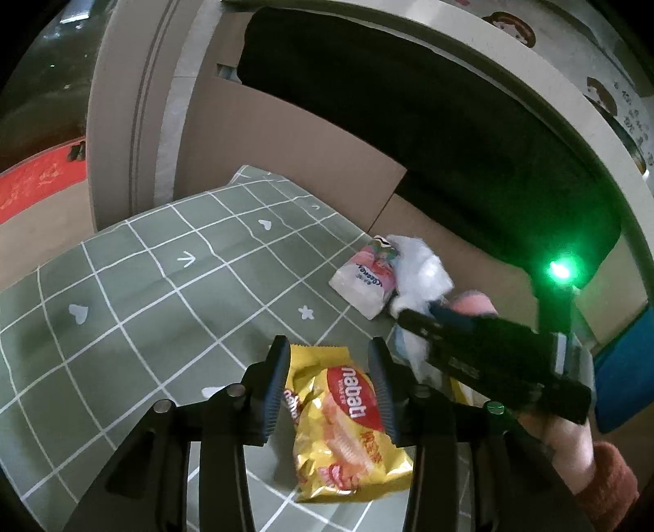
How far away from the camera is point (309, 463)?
0.339ft

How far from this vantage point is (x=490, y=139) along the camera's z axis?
0.210 meters

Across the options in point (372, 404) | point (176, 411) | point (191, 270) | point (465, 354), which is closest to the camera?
point (176, 411)

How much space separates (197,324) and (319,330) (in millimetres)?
91

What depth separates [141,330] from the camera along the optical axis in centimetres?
12.1

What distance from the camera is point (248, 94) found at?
1.115 feet

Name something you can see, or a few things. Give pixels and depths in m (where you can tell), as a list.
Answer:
- yellow snack wrapper [343, 426]: 0.128 m
- pink-and-white tissue pack [364, 278]: 0.229 m
- red sleeve [613, 483]
- green checked tablecloth [164, 266]: 0.159 m

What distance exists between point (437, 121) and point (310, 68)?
193 millimetres

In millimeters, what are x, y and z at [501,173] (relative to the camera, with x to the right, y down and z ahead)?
(199, -117, 220)

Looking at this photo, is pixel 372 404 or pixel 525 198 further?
pixel 525 198

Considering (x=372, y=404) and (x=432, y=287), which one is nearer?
(x=372, y=404)

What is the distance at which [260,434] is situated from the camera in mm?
61

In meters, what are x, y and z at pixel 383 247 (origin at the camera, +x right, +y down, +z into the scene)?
(0.064, -0.032, 0.283)

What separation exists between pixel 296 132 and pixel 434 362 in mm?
354

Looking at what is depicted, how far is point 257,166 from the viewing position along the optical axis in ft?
1.303

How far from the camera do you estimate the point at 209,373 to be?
0.130m

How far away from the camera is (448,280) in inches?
9.80

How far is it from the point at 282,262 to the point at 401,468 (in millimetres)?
190
